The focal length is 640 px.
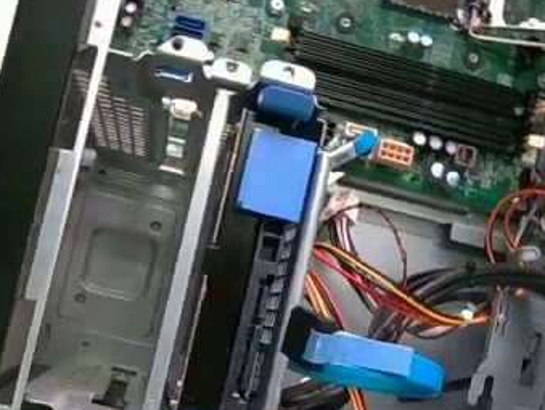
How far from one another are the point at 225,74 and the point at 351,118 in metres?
0.17

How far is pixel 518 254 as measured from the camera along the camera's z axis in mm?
339

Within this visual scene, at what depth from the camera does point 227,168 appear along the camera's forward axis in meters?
0.20

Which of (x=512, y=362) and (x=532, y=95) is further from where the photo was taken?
(x=532, y=95)

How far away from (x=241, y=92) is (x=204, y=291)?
0.06 metres

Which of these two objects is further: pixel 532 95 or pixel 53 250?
pixel 532 95

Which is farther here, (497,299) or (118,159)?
(118,159)

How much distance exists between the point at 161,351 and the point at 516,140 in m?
0.26

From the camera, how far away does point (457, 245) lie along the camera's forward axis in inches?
14.78

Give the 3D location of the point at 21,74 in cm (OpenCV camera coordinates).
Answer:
(-7.0, -3.7, 17.7)

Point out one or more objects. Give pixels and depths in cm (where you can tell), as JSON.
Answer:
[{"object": "blue flat cable", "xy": [370, 364]}, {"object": "disk", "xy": [259, 312], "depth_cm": 20.1}]

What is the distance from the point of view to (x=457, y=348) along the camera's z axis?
368 millimetres

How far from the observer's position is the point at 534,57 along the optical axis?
1.255 ft

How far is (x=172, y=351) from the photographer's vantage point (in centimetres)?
19.2

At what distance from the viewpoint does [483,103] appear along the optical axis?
0.37 meters

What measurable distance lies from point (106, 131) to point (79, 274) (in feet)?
0.28

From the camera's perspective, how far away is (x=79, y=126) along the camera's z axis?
0.18m

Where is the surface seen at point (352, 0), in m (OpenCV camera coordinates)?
(0.043, -0.112, 0.375)
